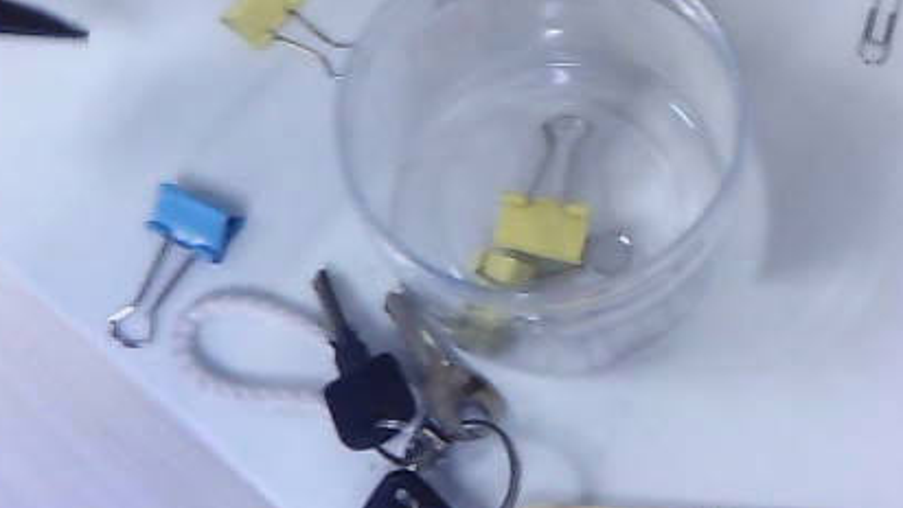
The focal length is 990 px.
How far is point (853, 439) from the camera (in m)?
0.26
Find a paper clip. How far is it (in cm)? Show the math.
Position in the image: (191, 226)
Edge pixels: (135, 347), (203, 200)
Apparent span = sqrt((203 - 135)^2 + (347 - 200)^2) = 162 px
Actual span ≈ 4.7 cm
Distance = focal length * actual span / apparent span = 990 * 4.7 / 162 = 28.7 cm
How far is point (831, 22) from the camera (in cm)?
30.7
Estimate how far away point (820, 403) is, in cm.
26.1
